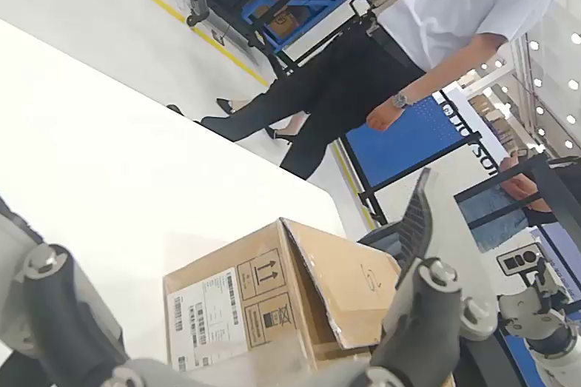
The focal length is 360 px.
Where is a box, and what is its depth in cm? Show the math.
Position in the image: (285, 291)
Endpoints: (259, 230), (300, 370)
Size in the image = sqrt((300 - 259)**2 + (370 - 230)**2) = 146 px
Physical size ~ 11.6 cm
Depth = focal length * physical size / size in the image = 360 * 11.6 / 146 = 28.6 cm
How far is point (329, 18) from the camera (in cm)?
355.5
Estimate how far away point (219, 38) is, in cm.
276.6
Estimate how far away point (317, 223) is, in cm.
80.0
